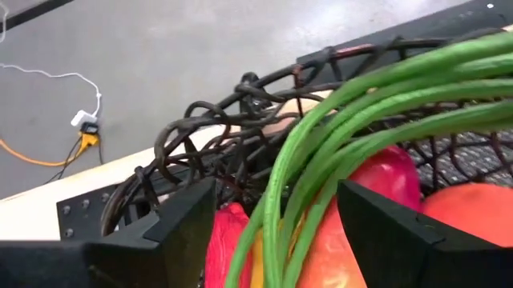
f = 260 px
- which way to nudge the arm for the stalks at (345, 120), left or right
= right
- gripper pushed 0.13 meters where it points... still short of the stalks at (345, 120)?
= no
